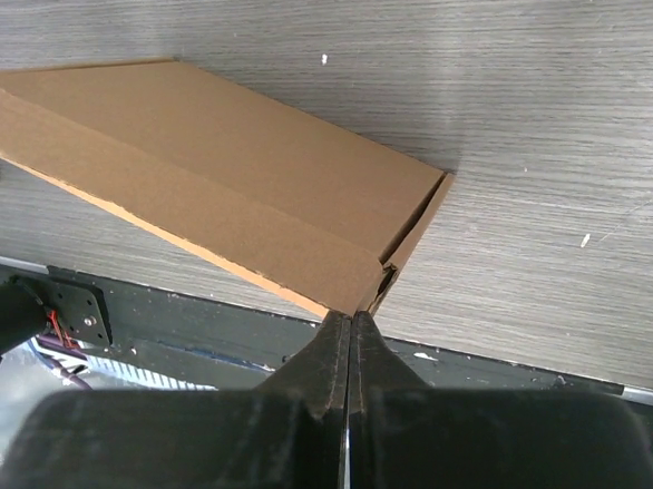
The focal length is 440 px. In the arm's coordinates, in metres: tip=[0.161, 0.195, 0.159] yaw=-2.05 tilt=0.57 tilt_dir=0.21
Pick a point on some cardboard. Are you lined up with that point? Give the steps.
Cardboard: at (308, 209)
Going straight down, the gripper lands at: (442, 202)
Offset right in the image ≈ -0.029 m
Offset up in the image ≈ 0.026 m
Image right, in the arm's axes = (cos(yaw), sin(yaw)) = (cos(-2.05), sin(-2.05)) = (-0.461, -0.887)
Image up, in the arm's axes = (-sin(yaw), cos(yaw)) = (0.887, -0.461)
Move = offset right × image right + offset up × image up = -0.029 × (-0.461, -0.887) + 0.026 × (0.887, -0.461) = (0.036, 0.014) m
Target = tip + move = (0.161, 0.195) + (0.036, 0.014) = (0.197, 0.209) m
Distance to move = √(0.036² + 0.014²) = 0.039 m
Lined up (within 0.02 m)? 0.039 ≥ 0.02, so no
